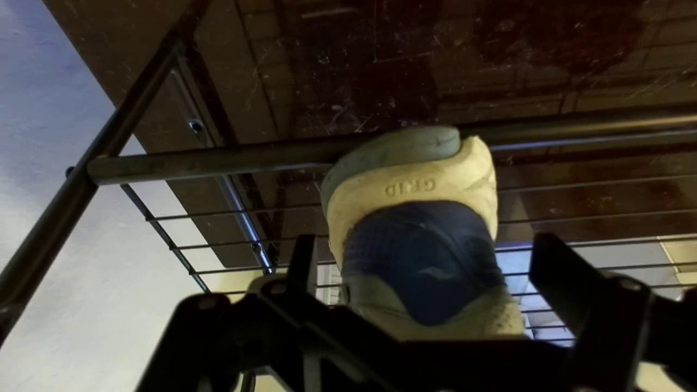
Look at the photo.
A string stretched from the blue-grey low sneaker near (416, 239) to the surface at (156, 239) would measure seventy-eight centimetres.
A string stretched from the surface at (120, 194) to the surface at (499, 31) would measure seventy centimetres.
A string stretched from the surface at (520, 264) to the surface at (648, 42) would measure twenty-six centimetres.
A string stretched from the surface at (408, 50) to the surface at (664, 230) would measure thirty-eight centimetres.
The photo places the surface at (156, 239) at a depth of eighty-one centimetres.
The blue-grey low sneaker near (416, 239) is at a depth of sixteen centimetres.
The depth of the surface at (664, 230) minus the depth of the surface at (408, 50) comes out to fifteen centimetres.
